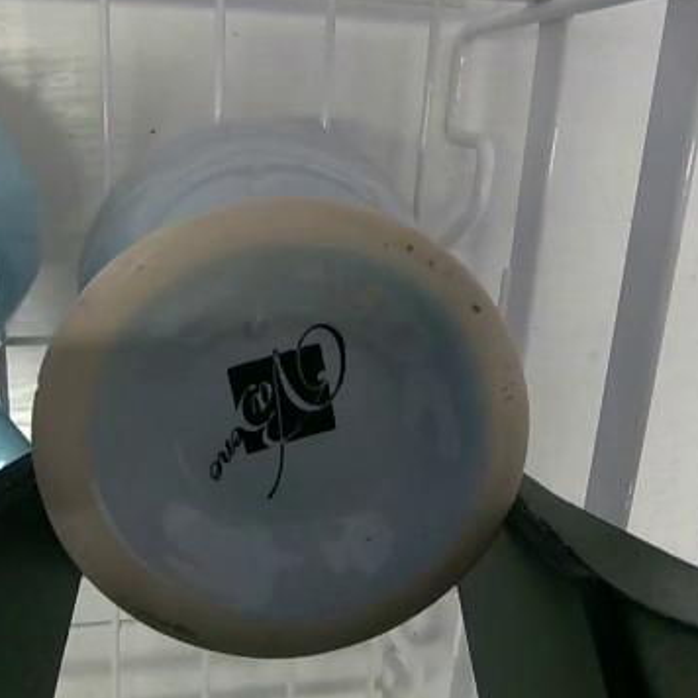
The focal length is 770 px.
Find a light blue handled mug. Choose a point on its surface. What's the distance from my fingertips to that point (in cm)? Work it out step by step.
Where the fingertips would meet: pixel (270, 449), depth ≈ 14.9 cm
Light blue handled mug: pixel (279, 402), depth ≈ 10.4 cm
Ahead = object depth − fingertip depth = 10.4 − 14.9 = -4.5 cm
Right of the fingertips ≈ 0.3 cm
Down from the fingertips ≈ -1.2 cm
Straight-line distance = √(ahead² + right² + down²) = √((-4.5)² + 0.3² + (-1.2)²) = 4.7 cm
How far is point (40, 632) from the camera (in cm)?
11.8
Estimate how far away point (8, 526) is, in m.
0.106
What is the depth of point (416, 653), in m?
0.297
